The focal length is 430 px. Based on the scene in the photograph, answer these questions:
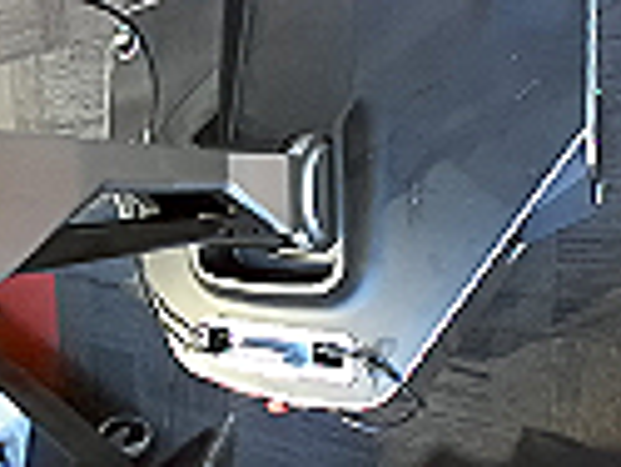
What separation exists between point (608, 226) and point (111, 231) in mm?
649

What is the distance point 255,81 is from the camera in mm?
586

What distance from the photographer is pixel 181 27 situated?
0.613 meters

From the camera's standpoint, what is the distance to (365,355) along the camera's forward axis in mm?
473

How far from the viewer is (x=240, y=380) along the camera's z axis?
0.525 metres

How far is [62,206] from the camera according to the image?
0.229 meters

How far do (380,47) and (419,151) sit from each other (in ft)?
0.415

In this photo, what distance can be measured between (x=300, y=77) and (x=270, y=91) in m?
0.045

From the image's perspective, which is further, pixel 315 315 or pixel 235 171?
pixel 315 315

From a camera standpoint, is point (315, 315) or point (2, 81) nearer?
point (315, 315)

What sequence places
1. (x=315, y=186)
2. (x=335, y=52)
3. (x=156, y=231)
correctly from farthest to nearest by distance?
(x=335, y=52), (x=315, y=186), (x=156, y=231)

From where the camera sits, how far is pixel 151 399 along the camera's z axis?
108.4 cm

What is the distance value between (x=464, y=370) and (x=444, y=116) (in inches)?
18.42

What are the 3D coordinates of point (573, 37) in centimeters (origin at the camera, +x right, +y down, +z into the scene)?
(23.6, -17.6, 39.3)

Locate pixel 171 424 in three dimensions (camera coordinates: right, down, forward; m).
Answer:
(-0.345, 0.475, 1.062)

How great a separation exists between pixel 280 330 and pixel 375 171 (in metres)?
0.218

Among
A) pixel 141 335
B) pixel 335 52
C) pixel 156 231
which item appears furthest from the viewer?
pixel 141 335

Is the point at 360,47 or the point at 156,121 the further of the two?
the point at 156,121

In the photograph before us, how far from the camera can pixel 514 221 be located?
1.341 ft

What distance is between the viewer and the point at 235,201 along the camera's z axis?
1.234 feet

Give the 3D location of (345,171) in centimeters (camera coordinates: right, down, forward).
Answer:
(3.9, -7.0, 48.8)

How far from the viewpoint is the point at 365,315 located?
1.555 feet

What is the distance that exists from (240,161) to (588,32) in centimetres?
32.7
